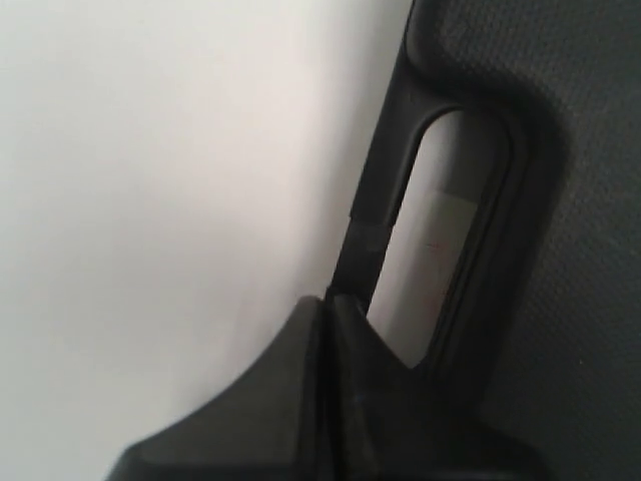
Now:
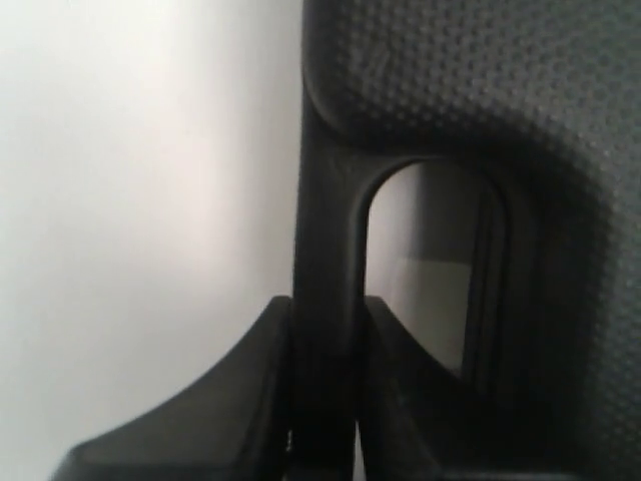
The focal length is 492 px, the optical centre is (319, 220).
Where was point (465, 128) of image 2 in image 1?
moved
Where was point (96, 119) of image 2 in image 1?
[197, 35]
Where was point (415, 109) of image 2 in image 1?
moved
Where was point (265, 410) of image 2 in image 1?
on the gripper
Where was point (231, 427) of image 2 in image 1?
on the gripper
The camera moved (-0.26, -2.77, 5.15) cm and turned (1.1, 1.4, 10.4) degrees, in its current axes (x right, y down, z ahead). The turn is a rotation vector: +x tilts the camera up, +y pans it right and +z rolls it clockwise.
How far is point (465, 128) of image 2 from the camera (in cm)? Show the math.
Match in image 1: it moved, so can't triangulate
Estimated depth ≈ 7.3 cm
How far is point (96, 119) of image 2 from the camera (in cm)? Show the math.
Match in image 1: (197, 35)
Lens distortion: small
Corrected for the turn = (197, 35) rotated by (-1.1, -1.4, -10.4) degrees = (154, 70)
Shift in x = 154 − 96 = 58 px
Pixels from centre = 154 − 319 = -165 px
Depth = (focal length × move right − pixels from centre × move ahead) ÷ shift = (492 × (-0.26) − (-165) × 5.15) ÷ 58 = (-127.92 − (-849.75)) ÷ 58 = 721.83 ÷ 58 = 12.4 cm
